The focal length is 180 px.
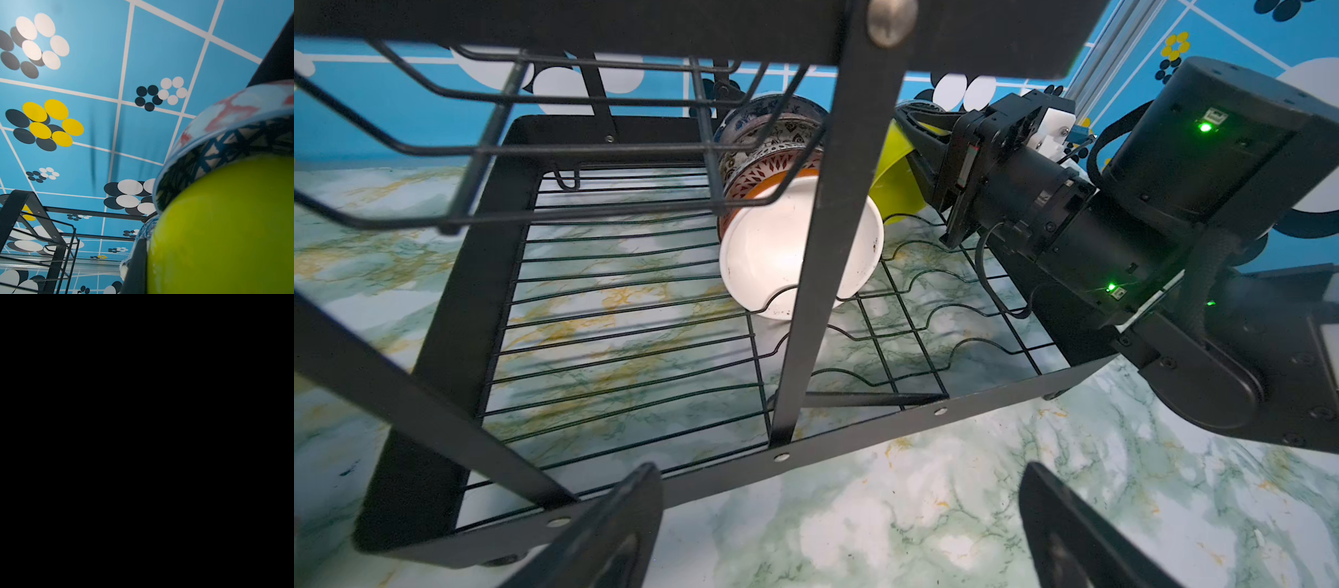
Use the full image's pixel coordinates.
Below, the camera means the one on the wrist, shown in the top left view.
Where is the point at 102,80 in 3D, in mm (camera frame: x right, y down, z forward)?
(-56, -79, 226)

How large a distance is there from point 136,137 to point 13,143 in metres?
0.213

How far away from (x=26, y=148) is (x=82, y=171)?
10.4 centimetres

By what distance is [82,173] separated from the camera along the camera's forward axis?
35.8 cm

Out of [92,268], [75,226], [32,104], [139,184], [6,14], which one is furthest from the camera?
[92,268]

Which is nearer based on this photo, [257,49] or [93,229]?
[257,49]

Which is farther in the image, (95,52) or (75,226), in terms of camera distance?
(75,226)

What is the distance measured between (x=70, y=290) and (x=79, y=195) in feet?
1.587

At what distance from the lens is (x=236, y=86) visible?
226 millimetres

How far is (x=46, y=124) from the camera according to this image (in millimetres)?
276

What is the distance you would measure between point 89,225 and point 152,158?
33.1cm

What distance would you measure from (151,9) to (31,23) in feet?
0.413

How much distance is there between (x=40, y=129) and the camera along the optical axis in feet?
0.928

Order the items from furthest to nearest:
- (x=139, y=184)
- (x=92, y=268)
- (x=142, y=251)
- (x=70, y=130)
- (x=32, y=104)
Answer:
(x=92, y=268) > (x=139, y=184) > (x=70, y=130) > (x=32, y=104) > (x=142, y=251)

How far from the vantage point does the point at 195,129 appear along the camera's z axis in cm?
7.0

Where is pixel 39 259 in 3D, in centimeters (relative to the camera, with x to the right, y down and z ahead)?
(-42.1, 40.9, 69.4)

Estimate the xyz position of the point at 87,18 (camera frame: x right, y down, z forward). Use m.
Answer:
(-0.061, -0.123, 0.183)

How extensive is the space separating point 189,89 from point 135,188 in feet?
0.764

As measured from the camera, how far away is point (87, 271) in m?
0.703

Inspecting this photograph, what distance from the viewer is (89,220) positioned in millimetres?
500

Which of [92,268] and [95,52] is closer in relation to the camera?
[95,52]

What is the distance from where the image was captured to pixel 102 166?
0.343 m

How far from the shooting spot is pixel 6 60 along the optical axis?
0.212 metres
